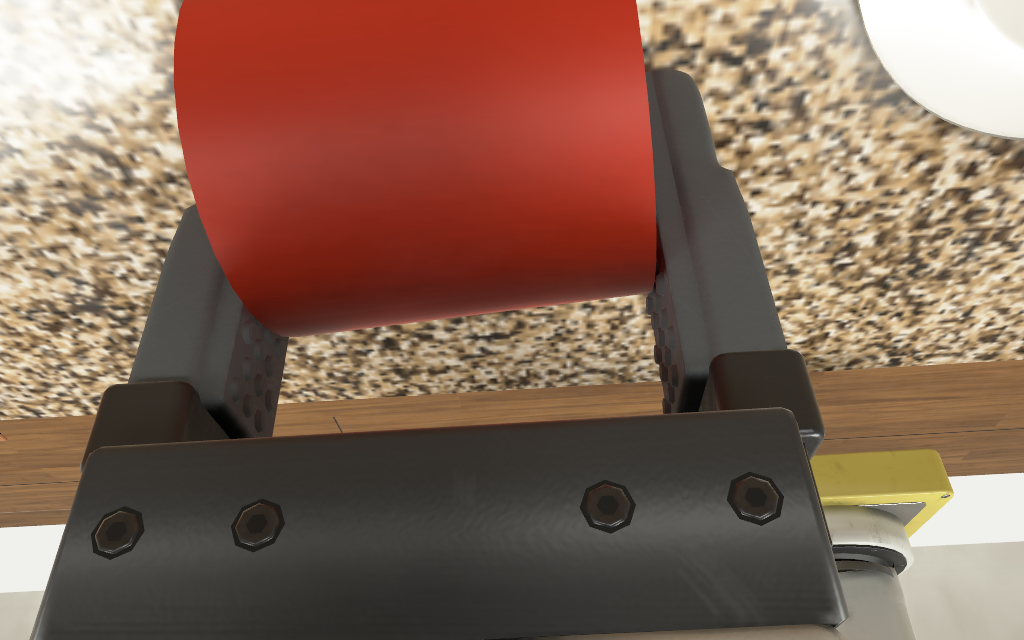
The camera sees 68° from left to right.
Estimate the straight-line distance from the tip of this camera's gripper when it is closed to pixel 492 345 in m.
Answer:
0.35

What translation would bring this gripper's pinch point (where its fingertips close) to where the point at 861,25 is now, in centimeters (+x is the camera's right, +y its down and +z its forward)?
(14.5, -8.3, 16.9)

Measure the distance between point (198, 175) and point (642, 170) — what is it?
0.164ft

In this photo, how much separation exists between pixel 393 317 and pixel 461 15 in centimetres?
4.0

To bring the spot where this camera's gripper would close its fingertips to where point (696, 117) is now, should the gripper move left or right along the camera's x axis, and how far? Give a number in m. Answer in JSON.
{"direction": "right", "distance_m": 0.035}

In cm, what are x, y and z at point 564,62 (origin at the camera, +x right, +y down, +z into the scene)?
(0.6, -2.8, 8.1)

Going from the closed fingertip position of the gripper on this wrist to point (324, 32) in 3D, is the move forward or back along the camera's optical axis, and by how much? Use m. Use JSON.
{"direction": "back", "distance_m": 0.042}

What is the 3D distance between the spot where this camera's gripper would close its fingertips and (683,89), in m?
0.04

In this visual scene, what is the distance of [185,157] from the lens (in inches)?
3.36

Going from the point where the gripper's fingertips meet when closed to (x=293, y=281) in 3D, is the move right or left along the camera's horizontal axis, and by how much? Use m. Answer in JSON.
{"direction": "left", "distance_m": 0.019}

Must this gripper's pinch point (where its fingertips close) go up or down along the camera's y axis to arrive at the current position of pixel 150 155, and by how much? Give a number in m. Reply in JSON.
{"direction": "up", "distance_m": 0.041}

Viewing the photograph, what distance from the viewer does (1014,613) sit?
3590 mm

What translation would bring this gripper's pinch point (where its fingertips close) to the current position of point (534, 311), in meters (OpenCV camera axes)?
(0.021, 0.028, 0.320)

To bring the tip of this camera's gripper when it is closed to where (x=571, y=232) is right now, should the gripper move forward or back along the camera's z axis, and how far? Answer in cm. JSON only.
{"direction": "back", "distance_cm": 3.8}

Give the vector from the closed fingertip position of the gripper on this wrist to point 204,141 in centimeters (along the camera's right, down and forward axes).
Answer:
(-2.6, 1.2, -4.1)

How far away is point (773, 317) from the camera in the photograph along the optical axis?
0.09m

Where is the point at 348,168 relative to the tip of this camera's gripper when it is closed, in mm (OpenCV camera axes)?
(-10, 16, -41)

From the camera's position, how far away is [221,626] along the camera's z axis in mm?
63

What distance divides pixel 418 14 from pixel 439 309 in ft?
0.12

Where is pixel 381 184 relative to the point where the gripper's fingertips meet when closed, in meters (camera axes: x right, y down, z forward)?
(-0.007, 0.017, -0.041)
